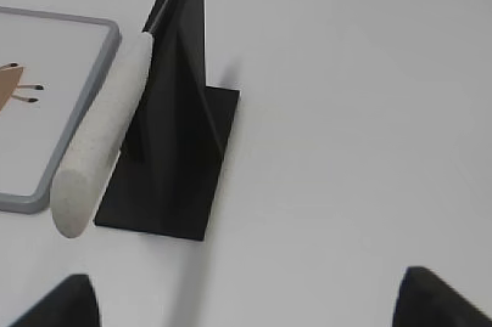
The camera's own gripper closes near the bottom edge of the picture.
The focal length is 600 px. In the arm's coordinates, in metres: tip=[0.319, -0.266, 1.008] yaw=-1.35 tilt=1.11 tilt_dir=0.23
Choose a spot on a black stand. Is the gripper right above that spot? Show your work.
Black stand: at (161, 190)
Where the gripper would land: below the picture
Gap right in the picture ≈ -0.059 m
Gap up in the picture ≈ 0.202 m
Picture right, in the arm's axes = (cos(yaw), sin(yaw)) = (cos(-1.35), sin(-1.35)) = (0.219, -0.976)
Picture up, in the arm's axes = (-sin(yaw), cos(yaw)) = (0.976, 0.219)
Move = gap right × picture right + gap up × picture up = -0.059 × (0.219, -0.976) + 0.202 × (0.976, 0.219) = (0.184, 0.102) m
New position = tip + move = (0.319, -0.266) + (0.184, 0.102) = (0.503, -0.164) m
Distance to move = √(0.184² + 0.102²) = 0.210 m
Lined up (within 0.02 m)? 0.210 ≥ 0.02, so no
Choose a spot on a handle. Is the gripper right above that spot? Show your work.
Handle: at (85, 169)
Where the gripper would land: below the picture
Gap right in the picture ≈ -0.070 m
Gap up in the picture ≈ 0.116 m
Picture right, in the arm's axes = (cos(yaw), sin(yaw)) = (cos(-1.35), sin(-1.35)) = (0.219, -0.976)
Picture up, in the arm's axes = (-sin(yaw), cos(yaw)) = (0.976, 0.219)
Move = gap right × picture right + gap up × picture up = -0.070 × (0.219, -0.976) + 0.116 × (0.976, 0.219) = (0.098, 0.094) m
New position = tip + move = (0.319, -0.266) + (0.098, 0.094) = (0.417, -0.172) m
Distance to move = √(0.098² + 0.094²) = 0.136 m
Lined up (within 0.02 m)? 0.136 ≥ 0.02, so no
